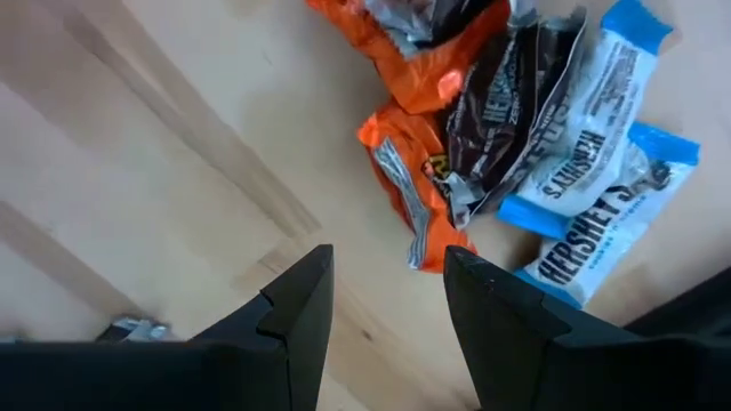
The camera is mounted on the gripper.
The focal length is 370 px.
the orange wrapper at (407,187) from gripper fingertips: 4.4 centimetres
